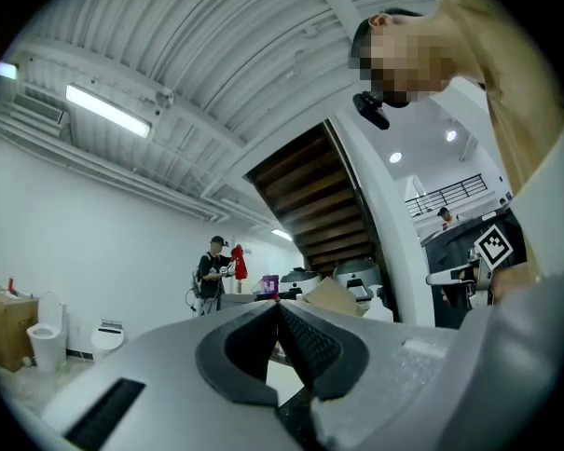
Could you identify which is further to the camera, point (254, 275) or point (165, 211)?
point (254, 275)

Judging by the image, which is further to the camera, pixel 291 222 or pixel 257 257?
pixel 257 257

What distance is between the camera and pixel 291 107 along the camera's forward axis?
1.235 metres

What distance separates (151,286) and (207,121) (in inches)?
95.20

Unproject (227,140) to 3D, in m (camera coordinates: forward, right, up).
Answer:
(1.466, -0.635, 1.018)

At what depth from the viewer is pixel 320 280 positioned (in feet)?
5.942

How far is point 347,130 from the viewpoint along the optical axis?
3.466 ft

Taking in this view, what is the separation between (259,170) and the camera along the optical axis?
6.909ft

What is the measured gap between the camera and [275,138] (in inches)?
57.68

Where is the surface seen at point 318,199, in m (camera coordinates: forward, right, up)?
(2.119, 0.559, 0.396)

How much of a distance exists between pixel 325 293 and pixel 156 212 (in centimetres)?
281.0

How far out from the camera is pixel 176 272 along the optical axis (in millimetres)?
1972

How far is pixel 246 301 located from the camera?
103.2 cm

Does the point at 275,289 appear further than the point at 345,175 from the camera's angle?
No

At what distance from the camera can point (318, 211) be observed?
6.987 feet

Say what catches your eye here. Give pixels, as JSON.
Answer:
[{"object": "person", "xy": [211, 273]}]

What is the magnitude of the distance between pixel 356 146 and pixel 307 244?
1.871m

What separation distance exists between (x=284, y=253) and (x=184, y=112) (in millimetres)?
4294
